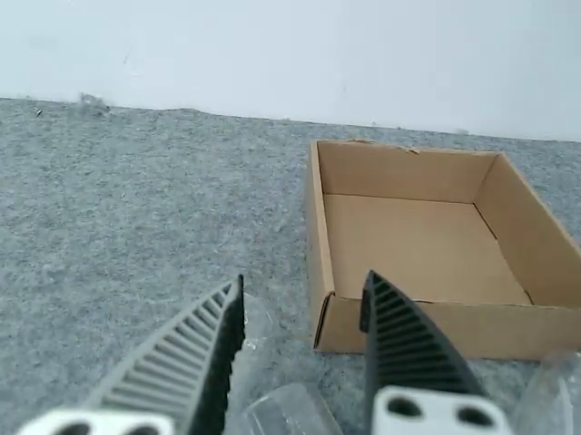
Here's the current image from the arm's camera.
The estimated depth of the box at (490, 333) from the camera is 22.5 centimetres.
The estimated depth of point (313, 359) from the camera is 23.6 centimetres.
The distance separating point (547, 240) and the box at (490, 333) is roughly 8.6 centimetres.
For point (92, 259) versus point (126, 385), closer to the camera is point (126, 385).
